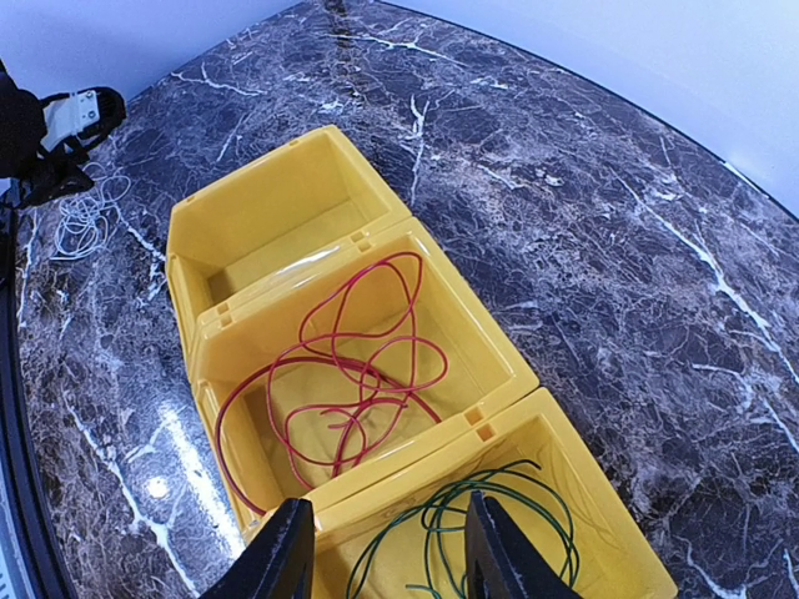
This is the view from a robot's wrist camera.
The yellow bin at x=619, y=567 is located 13.9 centimeters from the end effector's fingertips.
